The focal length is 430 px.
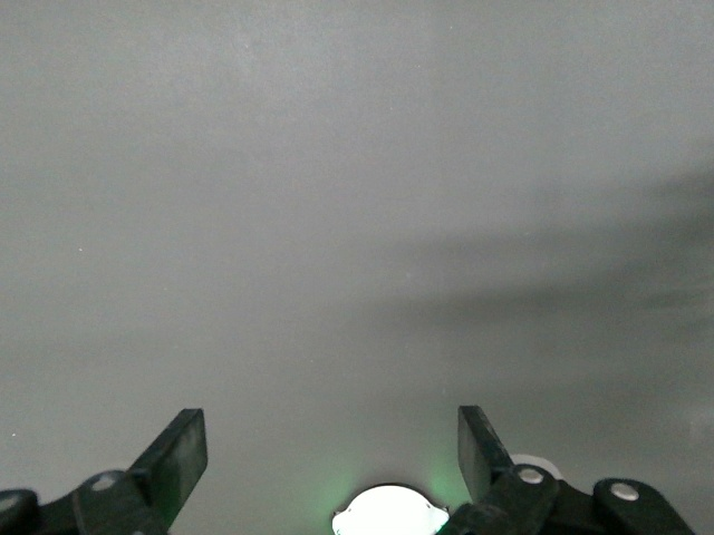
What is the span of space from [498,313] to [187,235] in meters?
0.415

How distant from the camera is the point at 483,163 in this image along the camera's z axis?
51.3 centimetres

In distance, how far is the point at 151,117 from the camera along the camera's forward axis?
1.663 ft

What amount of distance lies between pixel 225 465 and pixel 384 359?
0.304 metres

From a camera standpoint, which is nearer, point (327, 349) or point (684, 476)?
point (327, 349)

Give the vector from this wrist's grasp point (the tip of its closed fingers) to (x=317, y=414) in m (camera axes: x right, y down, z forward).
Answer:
(-0.052, 0.144, 0.462)

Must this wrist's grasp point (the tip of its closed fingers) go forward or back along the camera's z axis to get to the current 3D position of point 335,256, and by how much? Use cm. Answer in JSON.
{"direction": "forward", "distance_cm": 38.9}

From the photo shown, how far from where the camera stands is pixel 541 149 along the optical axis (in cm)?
50.6

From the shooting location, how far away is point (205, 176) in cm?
52.6

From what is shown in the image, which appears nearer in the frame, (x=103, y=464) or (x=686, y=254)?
(x=686, y=254)

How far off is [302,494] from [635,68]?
72.5 cm

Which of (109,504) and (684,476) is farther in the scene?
(684,476)

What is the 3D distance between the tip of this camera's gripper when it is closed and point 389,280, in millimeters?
403

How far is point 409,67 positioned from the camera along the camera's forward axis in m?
0.483

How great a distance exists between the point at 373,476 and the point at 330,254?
1.167 feet

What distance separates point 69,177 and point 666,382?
0.834 meters

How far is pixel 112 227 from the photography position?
1.803 ft

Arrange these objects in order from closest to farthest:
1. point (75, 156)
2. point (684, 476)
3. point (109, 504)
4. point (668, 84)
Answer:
point (109, 504)
point (668, 84)
point (75, 156)
point (684, 476)

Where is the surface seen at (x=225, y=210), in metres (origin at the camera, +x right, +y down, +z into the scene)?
(-0.168, -0.078, 0.538)

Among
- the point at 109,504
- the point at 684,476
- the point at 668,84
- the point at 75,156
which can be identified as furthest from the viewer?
the point at 684,476

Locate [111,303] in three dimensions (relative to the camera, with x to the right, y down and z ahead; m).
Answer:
(-0.338, 0.043, 0.582)

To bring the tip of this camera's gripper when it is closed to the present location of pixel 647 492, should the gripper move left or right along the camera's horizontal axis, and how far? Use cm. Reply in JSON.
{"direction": "right", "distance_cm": 7.4}

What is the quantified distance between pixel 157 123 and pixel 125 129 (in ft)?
0.135

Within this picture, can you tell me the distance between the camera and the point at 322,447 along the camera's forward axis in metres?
0.644

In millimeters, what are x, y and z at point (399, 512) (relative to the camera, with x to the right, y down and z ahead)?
(60, 362, 648)

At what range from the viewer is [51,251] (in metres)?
0.561

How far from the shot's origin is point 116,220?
21.50 inches
